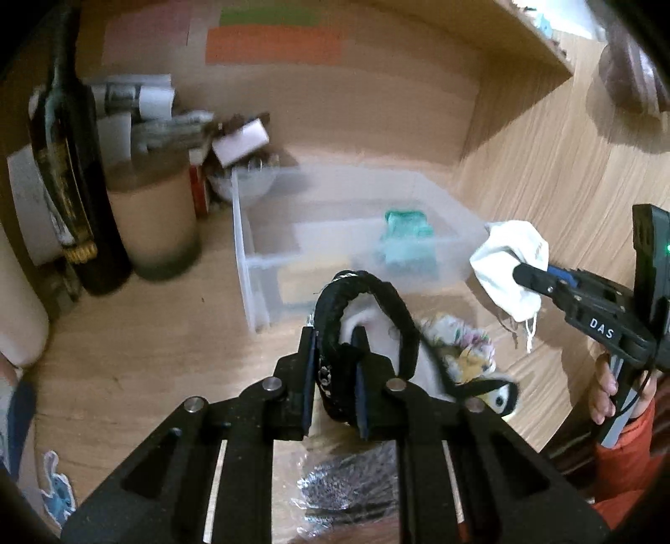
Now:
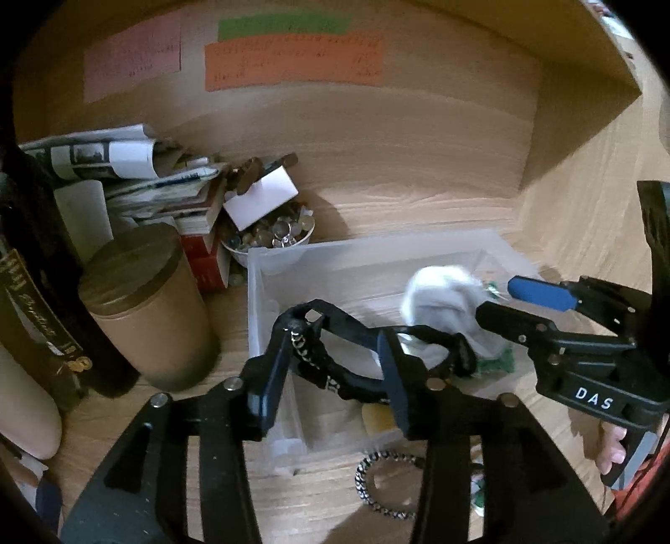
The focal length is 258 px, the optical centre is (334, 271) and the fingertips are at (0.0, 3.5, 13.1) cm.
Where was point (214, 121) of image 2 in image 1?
[208, 87]
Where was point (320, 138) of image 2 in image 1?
[289, 105]
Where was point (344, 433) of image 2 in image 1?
[297, 296]
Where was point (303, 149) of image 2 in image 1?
[275, 112]
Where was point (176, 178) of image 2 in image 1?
[182, 120]
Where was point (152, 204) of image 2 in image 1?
[162, 138]
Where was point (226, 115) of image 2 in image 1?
[218, 84]
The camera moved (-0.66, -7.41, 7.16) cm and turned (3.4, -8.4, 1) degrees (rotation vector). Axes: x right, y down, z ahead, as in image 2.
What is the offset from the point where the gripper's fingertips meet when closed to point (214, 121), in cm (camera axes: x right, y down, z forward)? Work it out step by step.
Match in image 1: (208, 87)
Lens distortion: too large to triangulate
Depth by eye ≈ 23.2 cm
Right of the camera ≈ -13.6 cm
Down from the camera ≈ -17.0 cm
From the fingertips = (right, down, depth) - fingertips = (-13.6, -17.0, 23.2) - (0.0, 3.5, 13.1) = (-13.6, -20.5, 10.1) cm
Would the fingertips close on that exact spot? no
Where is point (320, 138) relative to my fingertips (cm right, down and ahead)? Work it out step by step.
Match in image 1: (289, 105)
Lens distortion: too large to triangulate
Depth by eye ≈ 28.0 cm
Right of the camera ≈ -1.8 cm
Down from the camera ≈ -15.9 cm
From the fingertips = (right, down, depth) - fingertips = (-1.8, -15.9, 28.0) - (0.0, 3.5, 13.1) = (-1.8, -19.4, 14.9) cm
Would the fingertips close on that exact spot? no
